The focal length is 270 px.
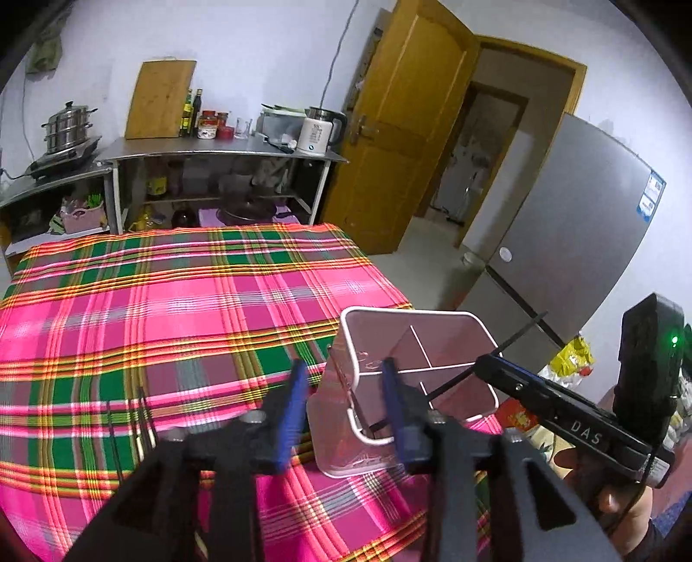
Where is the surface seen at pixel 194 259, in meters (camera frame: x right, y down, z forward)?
(-0.240, -0.062, 0.385)

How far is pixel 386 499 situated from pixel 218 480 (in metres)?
0.23

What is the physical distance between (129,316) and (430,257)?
7.956 feet

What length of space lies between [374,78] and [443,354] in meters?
1.42

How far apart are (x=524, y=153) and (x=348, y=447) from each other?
2.92 meters

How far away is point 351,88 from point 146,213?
4.742 ft

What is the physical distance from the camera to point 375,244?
6.470ft

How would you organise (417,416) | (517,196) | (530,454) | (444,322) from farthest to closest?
(517,196) > (444,322) > (417,416) > (530,454)

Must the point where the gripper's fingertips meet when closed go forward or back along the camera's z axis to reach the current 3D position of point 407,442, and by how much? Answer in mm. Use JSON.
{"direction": "back", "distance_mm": 62}

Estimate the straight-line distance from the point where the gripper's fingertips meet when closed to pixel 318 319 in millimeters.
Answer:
245

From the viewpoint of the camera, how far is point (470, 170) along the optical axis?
321.0cm

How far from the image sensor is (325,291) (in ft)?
1.38

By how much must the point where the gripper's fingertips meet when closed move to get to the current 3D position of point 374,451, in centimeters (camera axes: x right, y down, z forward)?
(2.4, 7.8, 4.1)

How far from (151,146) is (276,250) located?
943 mm

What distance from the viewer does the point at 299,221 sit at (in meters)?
1.46

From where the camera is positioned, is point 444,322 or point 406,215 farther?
point 406,215

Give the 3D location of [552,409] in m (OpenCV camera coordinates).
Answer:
(0.113, 0.060, 0.100)

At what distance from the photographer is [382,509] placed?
19.8cm

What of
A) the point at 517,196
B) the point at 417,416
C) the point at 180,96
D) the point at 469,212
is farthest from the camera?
the point at 469,212

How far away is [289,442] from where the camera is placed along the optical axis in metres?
0.07

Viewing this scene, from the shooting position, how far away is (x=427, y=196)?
9.993 feet

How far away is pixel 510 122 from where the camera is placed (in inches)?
81.02

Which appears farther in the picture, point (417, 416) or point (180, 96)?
point (180, 96)

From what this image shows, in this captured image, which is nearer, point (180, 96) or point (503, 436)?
point (503, 436)

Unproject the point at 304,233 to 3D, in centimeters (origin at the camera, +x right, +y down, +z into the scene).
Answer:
(-8.0, -13.6, 55.4)

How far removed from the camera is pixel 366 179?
4.897ft

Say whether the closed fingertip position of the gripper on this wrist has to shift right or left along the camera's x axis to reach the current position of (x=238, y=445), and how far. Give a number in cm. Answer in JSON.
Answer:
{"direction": "left", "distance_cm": 2.9}
